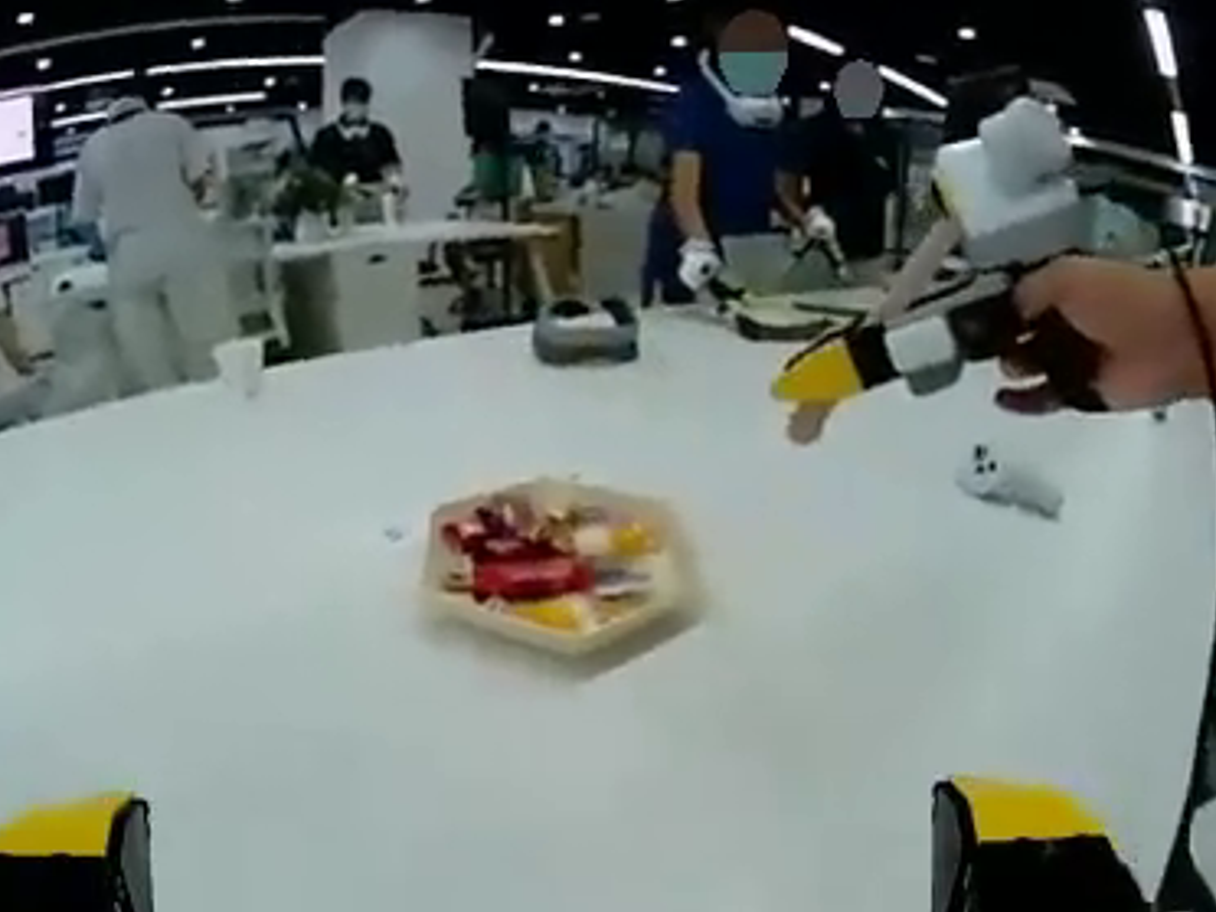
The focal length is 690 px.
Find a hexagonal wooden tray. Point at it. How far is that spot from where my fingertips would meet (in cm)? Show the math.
Where the fingertips would meet: pixel (515, 743), depth ≈ 12.4 cm
Hexagonal wooden tray: pixel (675, 603), depth ≈ 45.2 cm
Forward = object depth − fingertip depth = 45.2 − 12.4 = 32.8 cm
Right of the fingertips ≈ 10.0 cm
Down from the fingertips ≈ 3.4 cm
Distance = √(forward² + right² + down²) = √(32.8² + 10.0² + 3.4²) = 34.5 cm
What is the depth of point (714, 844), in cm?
29.7
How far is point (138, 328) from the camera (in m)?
2.120
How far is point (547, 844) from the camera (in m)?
0.301
